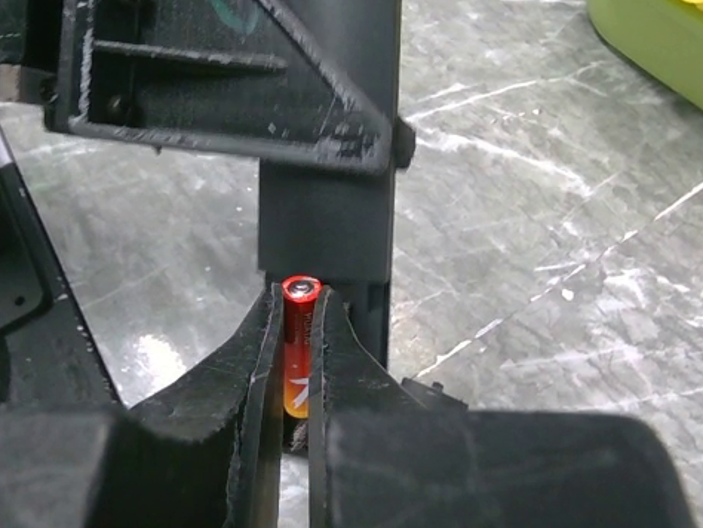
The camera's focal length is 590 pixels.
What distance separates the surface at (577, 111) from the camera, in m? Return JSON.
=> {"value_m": 0.39}
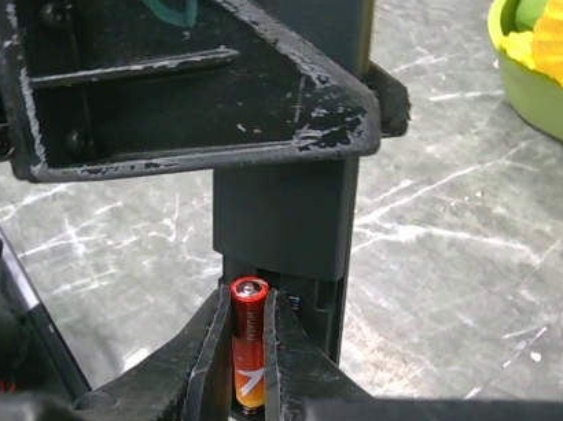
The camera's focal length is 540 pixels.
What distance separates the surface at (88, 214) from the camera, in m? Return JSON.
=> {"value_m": 0.48}
